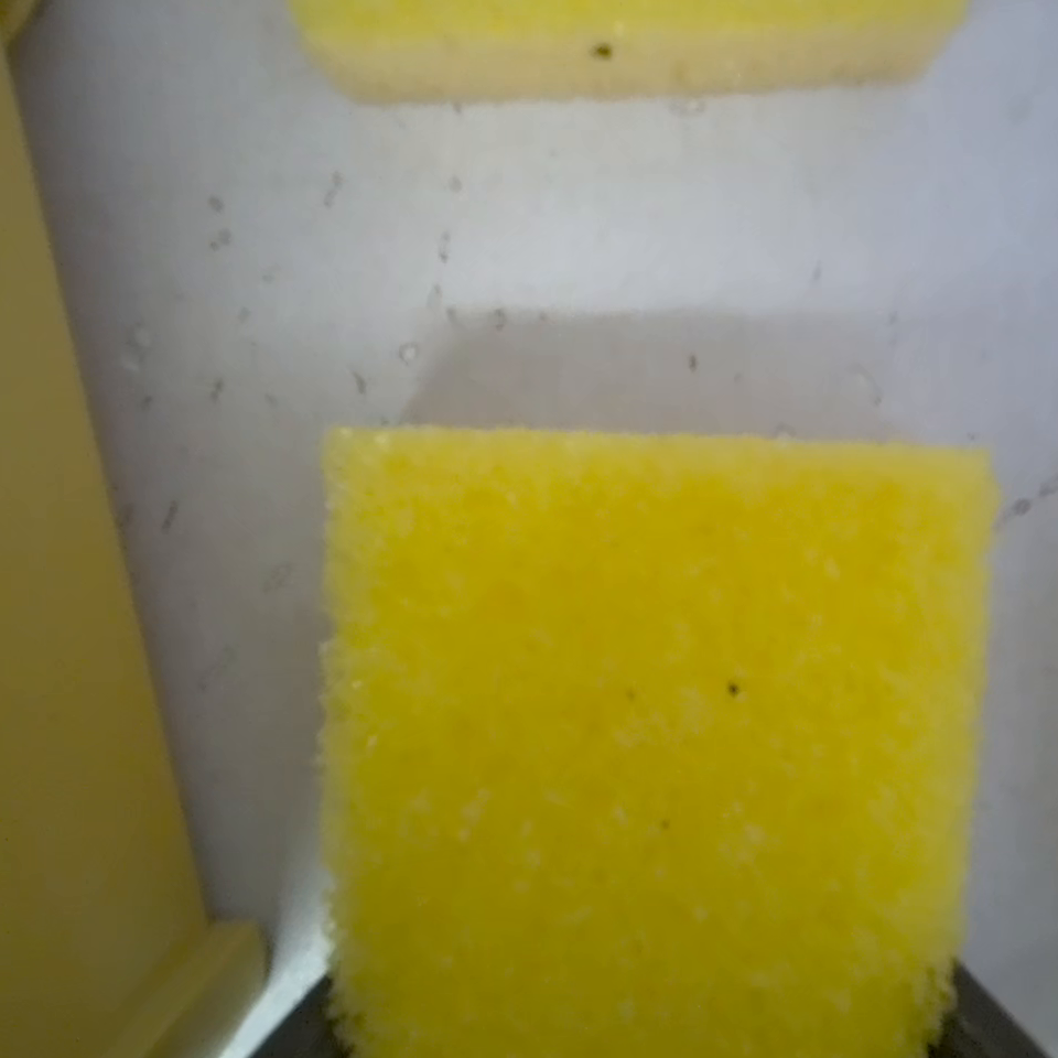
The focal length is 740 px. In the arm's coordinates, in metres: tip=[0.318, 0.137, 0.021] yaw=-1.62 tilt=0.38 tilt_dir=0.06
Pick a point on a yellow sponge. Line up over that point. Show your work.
Yellow sponge: at (657, 650)
Spot straight below the gripper: (638, 987)
Gap right in the picture ≈ 0.003 m
Gap up in the picture ≈ 0.044 m
Picture right, in the arm's axes = (cos(yaw), sin(yaw)) = (cos(-1.62), sin(-1.62)) = (-0.049, -0.999)
Picture up, in the arm's axes = (-sin(yaw), cos(yaw)) = (0.999, -0.049)
Move = gap right · picture right + gap up · picture up = 0.003 · (-0.049, -0.999) + 0.044 · (0.999, -0.049) = (0.044, -0.005) m
Target = tip + move = (0.318, 0.137) + (0.044, -0.005) = (0.362, 0.132) m
Length of the move = √(0.044² + (-0.005)²) = 0.044 m
Already lined up (within 0.02 m)? 0.044 ≥ 0.02, so no
